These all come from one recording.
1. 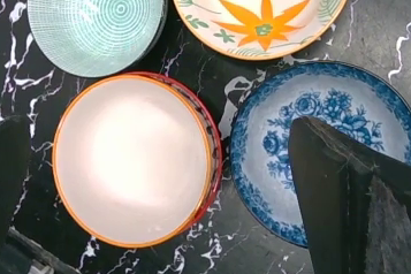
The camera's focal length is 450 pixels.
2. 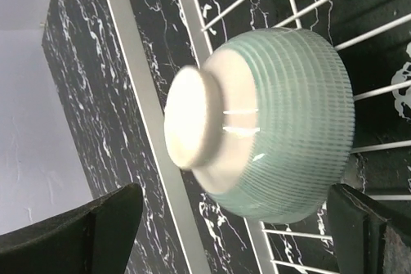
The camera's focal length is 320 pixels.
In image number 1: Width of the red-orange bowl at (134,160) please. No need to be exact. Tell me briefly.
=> About 117 mm, judging by the image.
